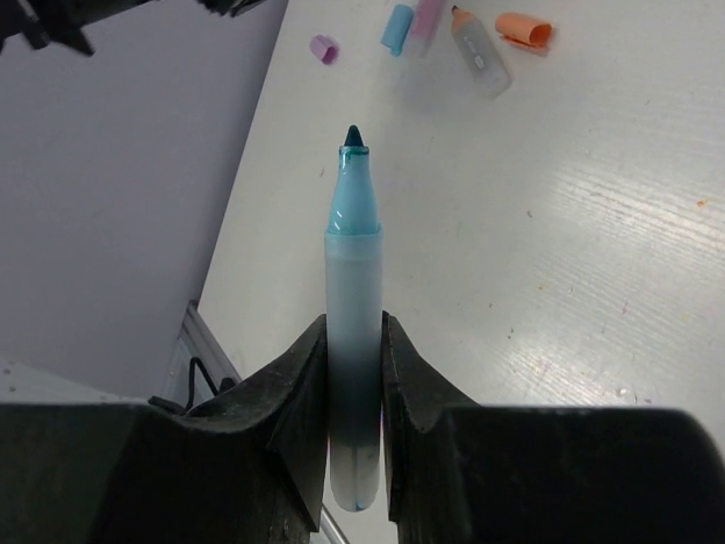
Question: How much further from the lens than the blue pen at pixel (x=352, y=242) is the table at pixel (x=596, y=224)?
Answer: approximately 19.0 cm

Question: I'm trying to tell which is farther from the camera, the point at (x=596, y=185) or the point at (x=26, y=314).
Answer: the point at (x=26, y=314)

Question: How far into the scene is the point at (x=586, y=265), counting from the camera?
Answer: approximately 30.3 cm

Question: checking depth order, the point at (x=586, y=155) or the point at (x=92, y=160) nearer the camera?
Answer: the point at (x=586, y=155)

